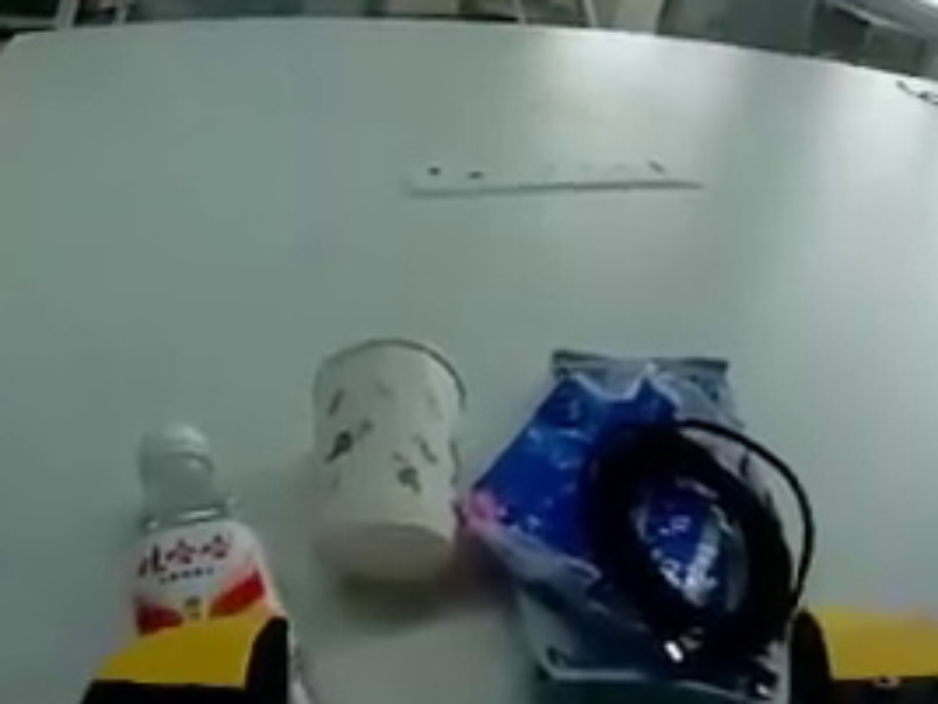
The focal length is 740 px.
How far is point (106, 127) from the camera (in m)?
0.593
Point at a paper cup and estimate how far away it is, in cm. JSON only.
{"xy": [390, 457], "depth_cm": 25.8}
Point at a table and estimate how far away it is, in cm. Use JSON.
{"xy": [99, 271], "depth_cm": 41.1}
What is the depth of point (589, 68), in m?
0.999
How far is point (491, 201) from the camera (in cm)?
58.3
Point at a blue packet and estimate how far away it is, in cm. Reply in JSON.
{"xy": [547, 464], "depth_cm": 32.7}
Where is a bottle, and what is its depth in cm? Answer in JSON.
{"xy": [201, 565], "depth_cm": 20.4}
